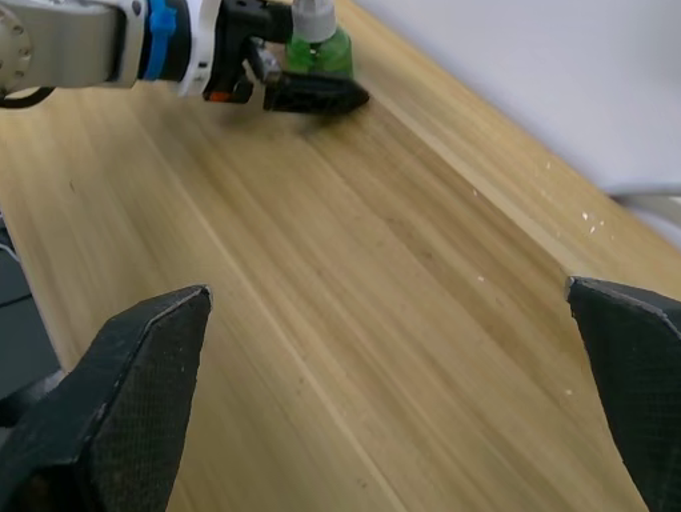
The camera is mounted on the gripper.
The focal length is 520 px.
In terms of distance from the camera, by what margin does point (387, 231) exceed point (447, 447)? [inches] approximately 2.6 in
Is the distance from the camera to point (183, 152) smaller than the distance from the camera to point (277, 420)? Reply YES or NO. NO
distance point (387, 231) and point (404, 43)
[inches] approximately 6.9 in
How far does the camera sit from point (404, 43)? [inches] approximately 15.2 in
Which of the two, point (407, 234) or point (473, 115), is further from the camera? point (473, 115)
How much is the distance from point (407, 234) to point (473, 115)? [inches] approximately 4.2 in
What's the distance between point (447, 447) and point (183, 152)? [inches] approximately 9.4 in
